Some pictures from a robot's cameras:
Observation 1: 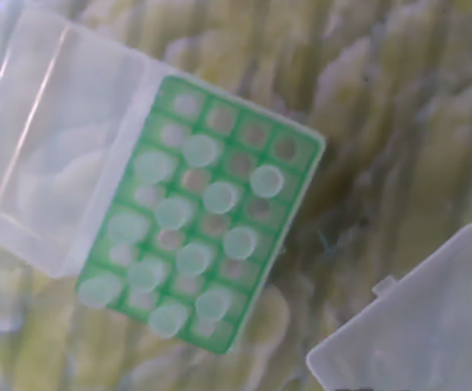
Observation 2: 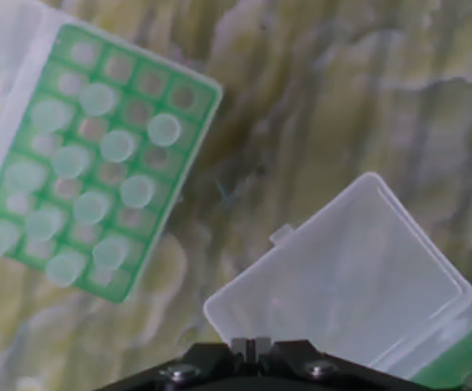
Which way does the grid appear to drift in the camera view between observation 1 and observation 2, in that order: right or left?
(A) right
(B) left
(B)
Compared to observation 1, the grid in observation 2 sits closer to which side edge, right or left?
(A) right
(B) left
(B)
